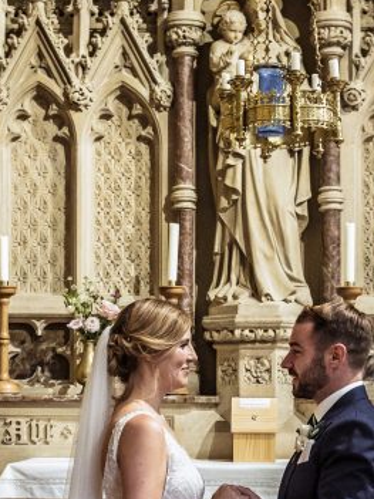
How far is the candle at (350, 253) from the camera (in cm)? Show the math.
Edge pixels: (350, 221), (349, 285)
Actual span ~ 30.8 cm
Span in the image = sqrt((350 - 349)**2 + (285 - 221)**2) = 64 px
Focal length ~ 1350 px
Depth = focal length * actual span / span in the image = 1350 * 30.8 / 64 = 649.7 cm
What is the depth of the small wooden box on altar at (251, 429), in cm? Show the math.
Edge pixels: (254, 397), (254, 462)
Actual span ~ 29.6 cm
Span in the image = 462 - 397 = 65 px
Depth = focal length * actual span / span in the image = 1350 * 29.6 / 65 = 614.8 cm
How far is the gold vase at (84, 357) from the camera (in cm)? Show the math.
Edge pixels: (90, 338), (81, 388)
Actual span ~ 24.6 cm
Span in the image = sqrt((90 - 81)**2 + (388 - 338)**2) = 51 px
Depth = focal length * actual span / span in the image = 1350 * 24.6 / 51 = 651.2 cm
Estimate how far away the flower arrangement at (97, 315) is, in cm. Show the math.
Edge pixels: (91, 281), (91, 342)
Actual span ~ 29.6 cm
Span in the image = 342 - 281 = 61 px
Depth = focal length * actual span / span in the image = 1350 * 29.6 / 61 = 655.1 cm
